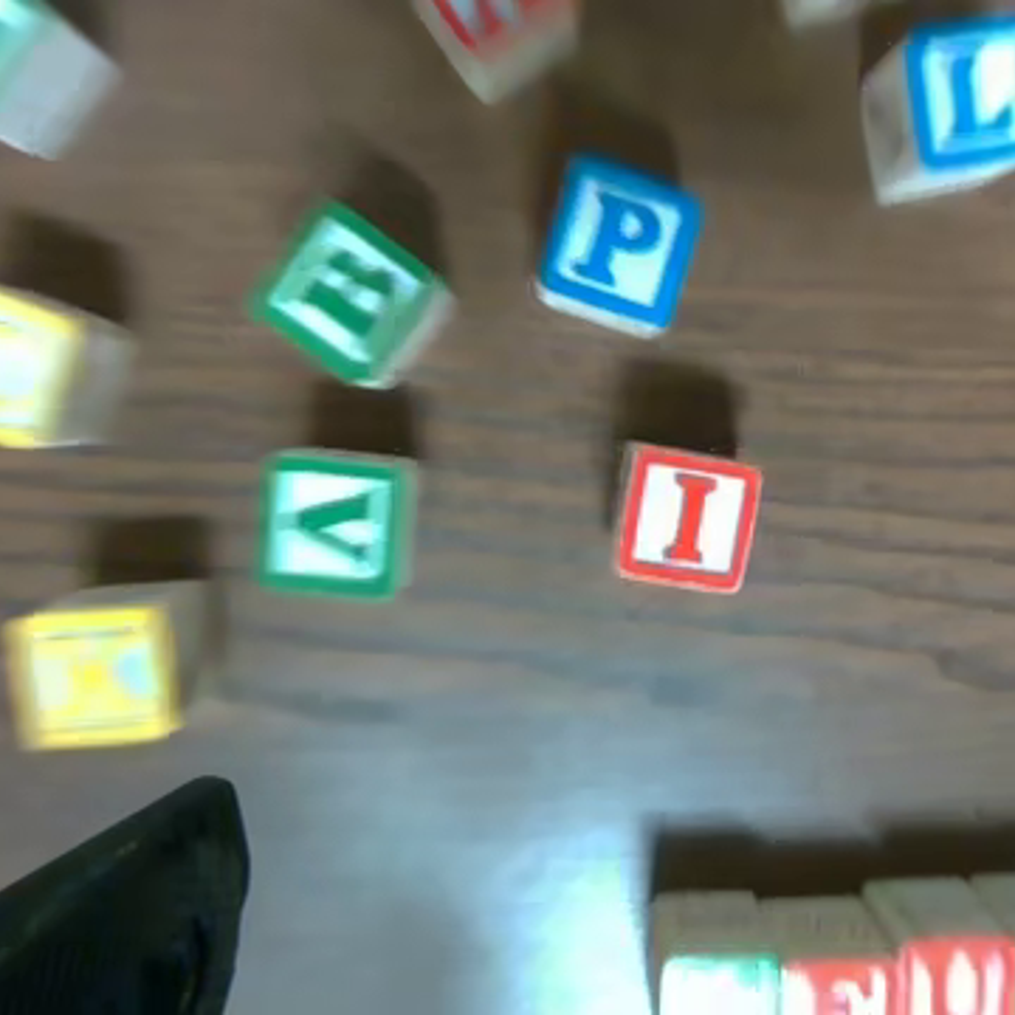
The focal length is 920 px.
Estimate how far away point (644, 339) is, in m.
0.233
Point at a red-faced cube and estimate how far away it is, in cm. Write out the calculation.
Position in the image: (692, 491)
Endpoints: (624, 509), (755, 531)
Span in the image = √((755 − 624)² + (531 − 509)²) = 133 px
Real span ≈ 3.0 cm
Distance from the camera = focal length × real span / span in the image = 920 × 3.0 / 133 = 20.8 cm
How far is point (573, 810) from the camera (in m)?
0.246
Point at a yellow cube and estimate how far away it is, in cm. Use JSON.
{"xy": [9, 365], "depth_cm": 19.3}
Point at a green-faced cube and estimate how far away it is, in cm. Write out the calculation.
Position in the image: (353, 300)
Endpoints: (313, 357), (396, 246)
Span in the image = √((396 − 313)² + (357 − 246)²) = 139 px
Real span ≈ 3.0 cm
Distance from the camera = focal length × real span / span in the image = 920 × 3.0 / 139 = 19.9 cm
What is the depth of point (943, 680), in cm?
25.1
